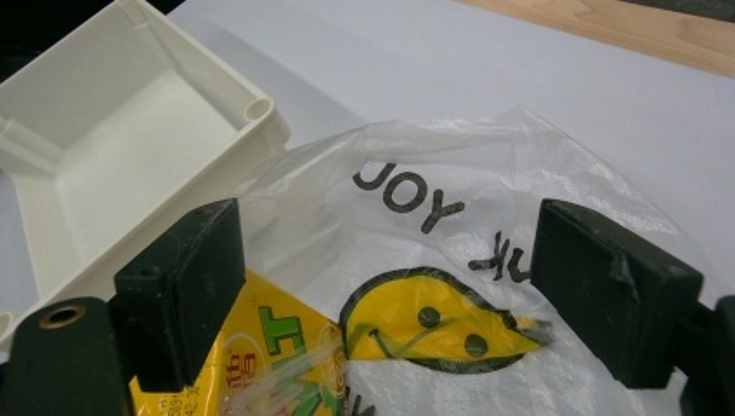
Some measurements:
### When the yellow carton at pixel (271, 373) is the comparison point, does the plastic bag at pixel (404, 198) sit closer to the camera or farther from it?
farther

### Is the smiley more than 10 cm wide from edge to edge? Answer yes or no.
no

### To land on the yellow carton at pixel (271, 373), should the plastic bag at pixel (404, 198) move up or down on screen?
down

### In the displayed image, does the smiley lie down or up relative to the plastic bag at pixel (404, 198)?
down

